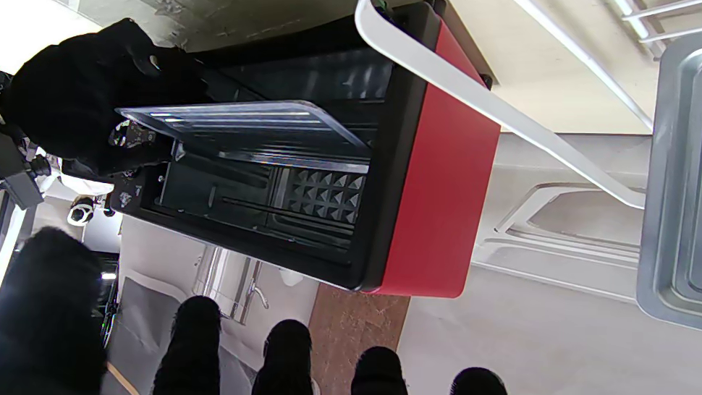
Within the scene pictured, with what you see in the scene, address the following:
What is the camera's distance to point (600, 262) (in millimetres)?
442

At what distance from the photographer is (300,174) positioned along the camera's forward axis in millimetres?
476

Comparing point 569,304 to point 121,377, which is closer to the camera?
point 569,304

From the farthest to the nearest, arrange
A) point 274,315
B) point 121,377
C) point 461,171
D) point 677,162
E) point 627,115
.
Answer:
point 121,377, point 274,315, point 627,115, point 461,171, point 677,162

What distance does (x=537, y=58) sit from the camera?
1.050 feet

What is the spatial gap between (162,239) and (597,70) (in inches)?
36.00

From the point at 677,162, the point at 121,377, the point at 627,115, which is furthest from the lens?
the point at 121,377

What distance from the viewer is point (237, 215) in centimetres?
44.7

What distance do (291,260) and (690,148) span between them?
0.230 meters

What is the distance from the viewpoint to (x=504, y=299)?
0.485 metres

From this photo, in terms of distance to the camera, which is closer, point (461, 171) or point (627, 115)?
point (461, 171)

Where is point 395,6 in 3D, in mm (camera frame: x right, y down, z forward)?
(26, -117, 257)

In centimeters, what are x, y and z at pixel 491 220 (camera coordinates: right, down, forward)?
(16.1, 2.8, 49.5)

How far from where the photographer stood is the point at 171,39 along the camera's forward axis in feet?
1.295

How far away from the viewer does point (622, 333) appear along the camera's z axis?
42.5cm

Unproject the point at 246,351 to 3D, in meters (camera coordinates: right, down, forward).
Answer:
(-0.185, 0.270, 0.662)

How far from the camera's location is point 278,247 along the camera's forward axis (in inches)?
9.99

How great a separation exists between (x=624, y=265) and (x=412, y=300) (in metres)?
0.230

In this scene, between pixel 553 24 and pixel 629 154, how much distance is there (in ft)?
1.022

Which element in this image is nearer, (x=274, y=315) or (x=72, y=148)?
(x=72, y=148)

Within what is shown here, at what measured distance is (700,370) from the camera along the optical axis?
0.392 m

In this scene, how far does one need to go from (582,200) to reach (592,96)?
0.133 metres

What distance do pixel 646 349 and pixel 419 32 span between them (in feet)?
1.248
